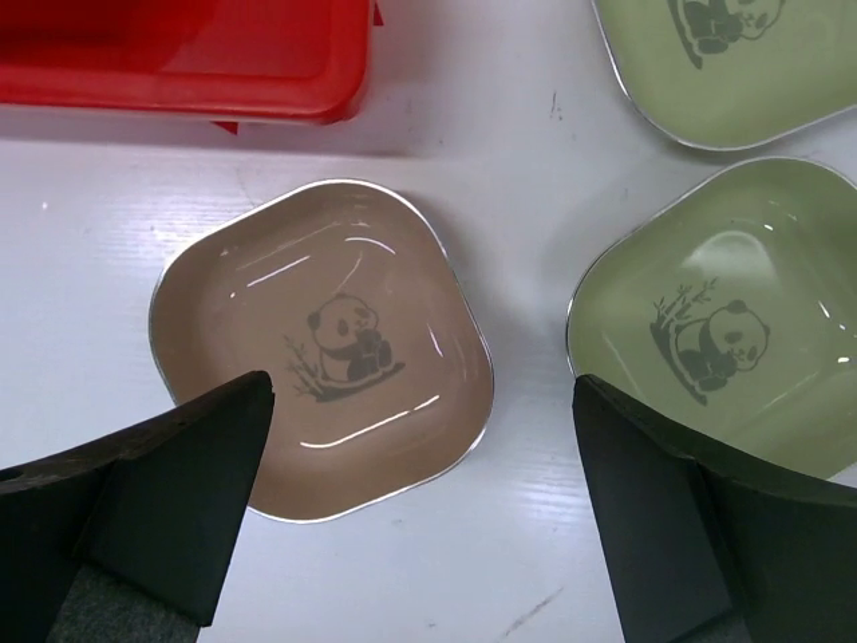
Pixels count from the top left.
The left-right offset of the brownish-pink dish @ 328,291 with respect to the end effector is 5.1 cm left.
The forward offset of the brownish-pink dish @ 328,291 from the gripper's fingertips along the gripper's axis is 9.9 cm.
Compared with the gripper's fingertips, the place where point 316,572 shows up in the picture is lower.
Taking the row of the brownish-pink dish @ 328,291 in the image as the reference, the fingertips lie below it.
